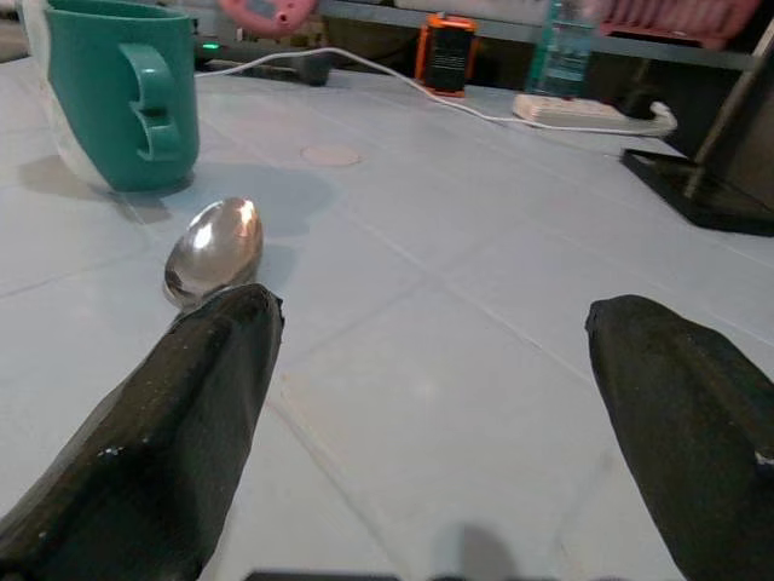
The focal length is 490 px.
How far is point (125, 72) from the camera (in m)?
0.238
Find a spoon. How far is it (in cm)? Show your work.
Pixel: (215, 254)
Opposite edges: (165, 274), (261, 228)
Apparent size = sqrt((261 - 165)^2 + (274 - 228)^2) = 106 px
Physical size: about 4.7 cm
Depth = focal length * physical size / apparent size = 490 * 4.7 / 106 = 21.7 cm
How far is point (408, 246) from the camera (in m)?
0.279
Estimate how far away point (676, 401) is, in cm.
7.0
